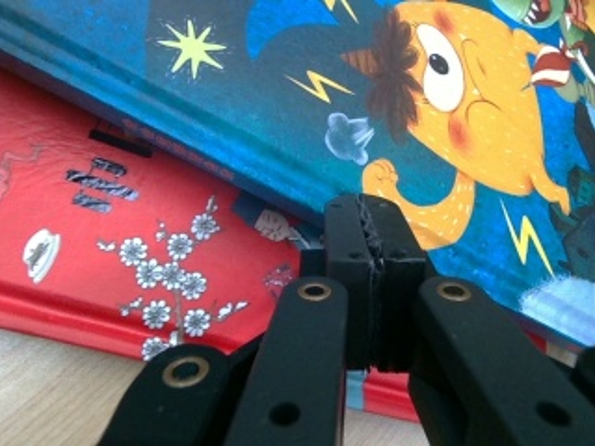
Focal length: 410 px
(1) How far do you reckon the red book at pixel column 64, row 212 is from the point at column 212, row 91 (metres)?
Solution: About 0.049 metres, straight-line.
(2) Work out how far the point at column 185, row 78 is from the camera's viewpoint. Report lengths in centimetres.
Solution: Roughly 10.2 centimetres.
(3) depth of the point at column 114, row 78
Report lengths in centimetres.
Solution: I'd say 9.6 centimetres.
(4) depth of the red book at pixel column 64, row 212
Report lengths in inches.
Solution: Around 4.1 inches.
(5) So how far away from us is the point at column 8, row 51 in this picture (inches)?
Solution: Close to 4.0 inches.
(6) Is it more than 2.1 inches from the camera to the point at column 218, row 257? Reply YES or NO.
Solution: YES
